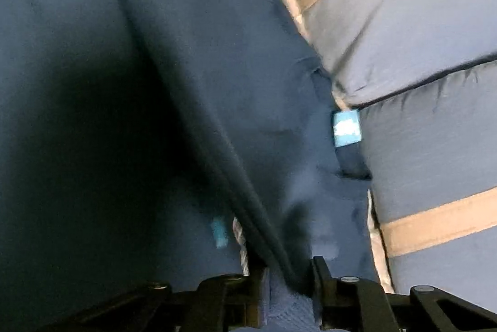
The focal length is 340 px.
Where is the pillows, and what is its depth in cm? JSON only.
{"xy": [467, 138], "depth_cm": 38.7}
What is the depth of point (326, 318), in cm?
9.2
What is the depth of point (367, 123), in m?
0.46
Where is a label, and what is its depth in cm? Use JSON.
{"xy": [347, 129], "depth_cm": 40.4}
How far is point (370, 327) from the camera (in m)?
0.07
